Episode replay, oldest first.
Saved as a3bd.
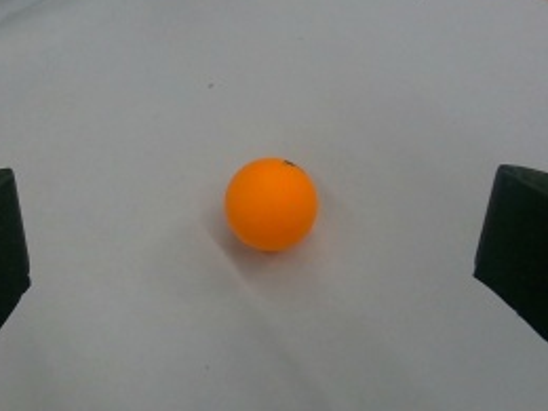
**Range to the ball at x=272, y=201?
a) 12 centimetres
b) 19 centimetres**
b

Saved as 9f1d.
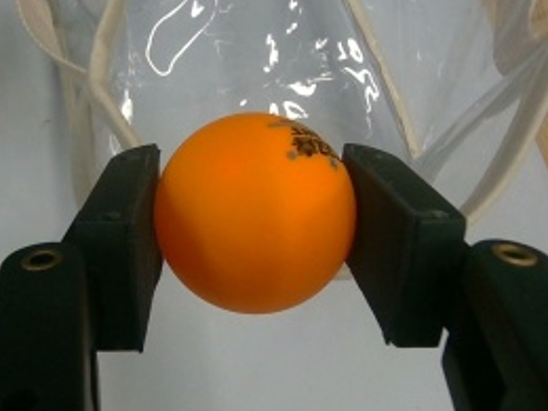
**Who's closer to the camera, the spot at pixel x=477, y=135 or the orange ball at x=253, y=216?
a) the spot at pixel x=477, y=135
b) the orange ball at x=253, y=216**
b

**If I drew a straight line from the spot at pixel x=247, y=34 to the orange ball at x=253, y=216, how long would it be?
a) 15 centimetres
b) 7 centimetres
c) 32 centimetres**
c

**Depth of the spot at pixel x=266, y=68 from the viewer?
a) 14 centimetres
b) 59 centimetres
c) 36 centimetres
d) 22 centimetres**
c

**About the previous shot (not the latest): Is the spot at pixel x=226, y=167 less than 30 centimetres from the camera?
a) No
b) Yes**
b

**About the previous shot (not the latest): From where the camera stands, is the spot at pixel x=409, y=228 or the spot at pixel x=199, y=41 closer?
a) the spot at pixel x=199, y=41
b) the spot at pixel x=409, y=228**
b

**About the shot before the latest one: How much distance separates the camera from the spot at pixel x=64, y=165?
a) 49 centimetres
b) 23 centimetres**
b

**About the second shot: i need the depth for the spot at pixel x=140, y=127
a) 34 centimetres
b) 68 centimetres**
a

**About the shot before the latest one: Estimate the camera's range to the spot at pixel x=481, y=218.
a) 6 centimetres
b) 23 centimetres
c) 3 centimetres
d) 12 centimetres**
b

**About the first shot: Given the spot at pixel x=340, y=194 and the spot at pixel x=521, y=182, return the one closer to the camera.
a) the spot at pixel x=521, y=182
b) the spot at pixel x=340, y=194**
a

